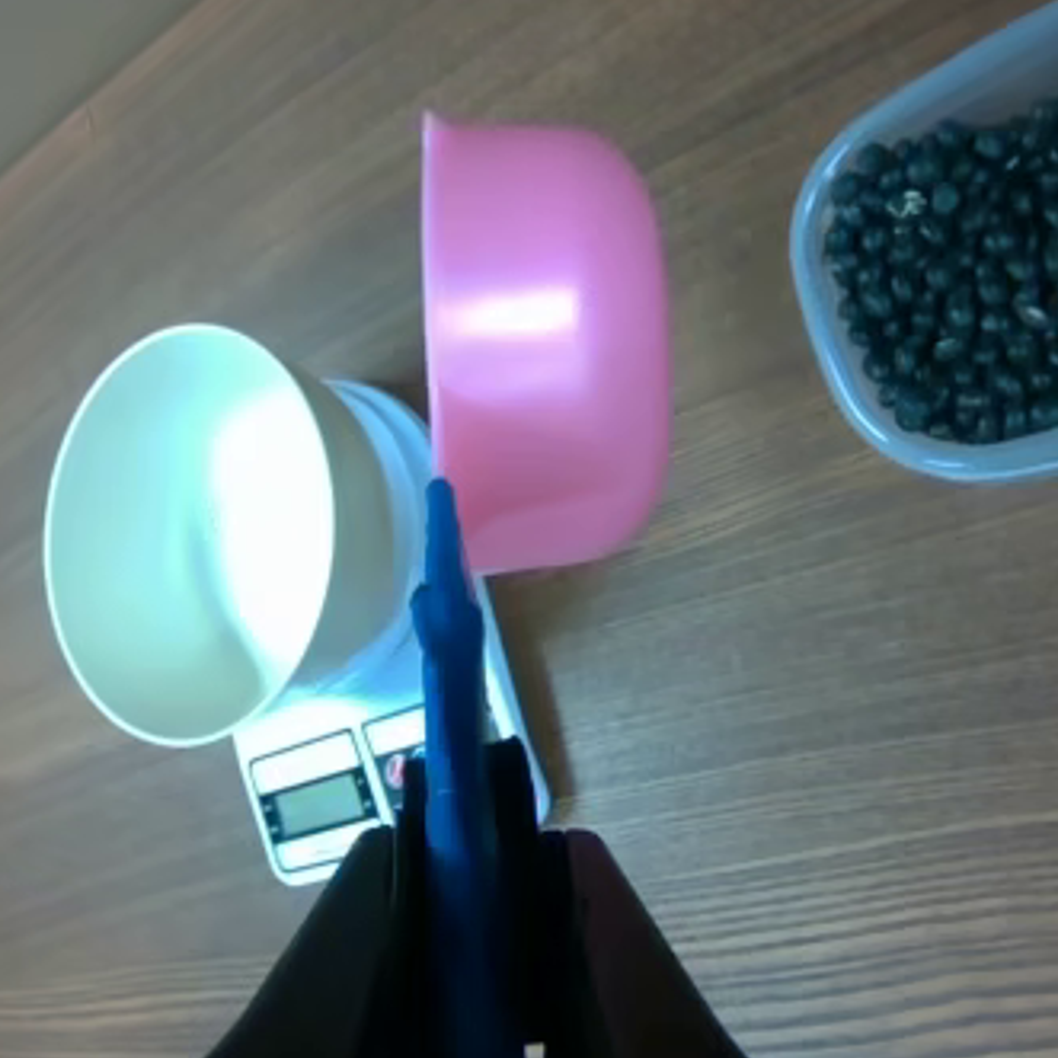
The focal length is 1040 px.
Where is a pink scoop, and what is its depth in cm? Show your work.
Position in the image: (548, 359)
Opposite edges: (538, 127), (557, 565)
Apparent span = √((557 − 538)² + (565 − 127)²) = 438 px
True span ≈ 6.3 cm
Depth = focal length × true span / apparent span = 1040 × 6.3 / 438 = 15.0 cm
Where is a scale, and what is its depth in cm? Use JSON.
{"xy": [327, 743], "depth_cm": 46.5}
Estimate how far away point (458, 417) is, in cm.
13.7
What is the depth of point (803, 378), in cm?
38.3
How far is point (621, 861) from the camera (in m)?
0.409
